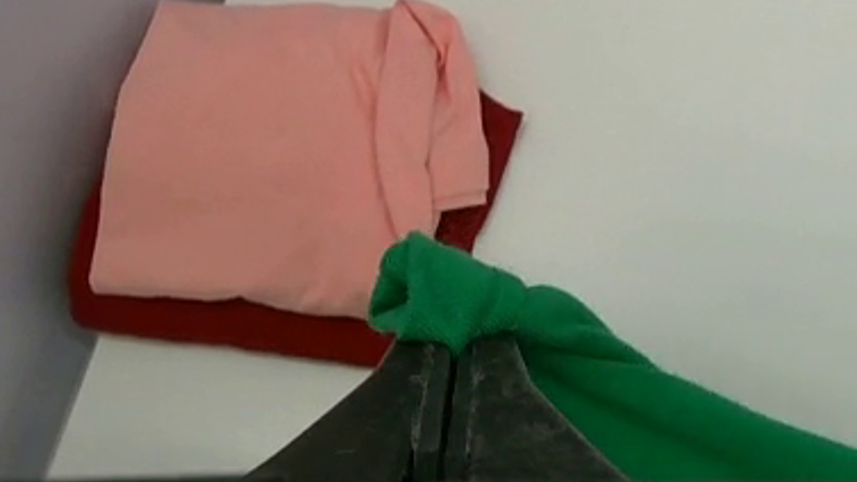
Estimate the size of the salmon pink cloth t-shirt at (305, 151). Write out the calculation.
Physical size ≈ 23.3 cm
Edge pixels: (112, 132), (487, 169)
Size in the image = √((487 - 112)² + (169 - 132)²) = 377 px
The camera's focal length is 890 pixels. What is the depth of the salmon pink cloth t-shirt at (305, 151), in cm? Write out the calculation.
Depth = focal length · physical size / size in the image = 890 · 23.3 / 377 = 55.0 cm
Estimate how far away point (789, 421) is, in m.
0.51
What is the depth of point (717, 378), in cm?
51.9
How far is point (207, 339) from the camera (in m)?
0.54
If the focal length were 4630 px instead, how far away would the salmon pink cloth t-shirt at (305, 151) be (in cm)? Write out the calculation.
Depth = focal length · physical size / size in the image = 4630 · 23.3 / 377 = 286.2 cm
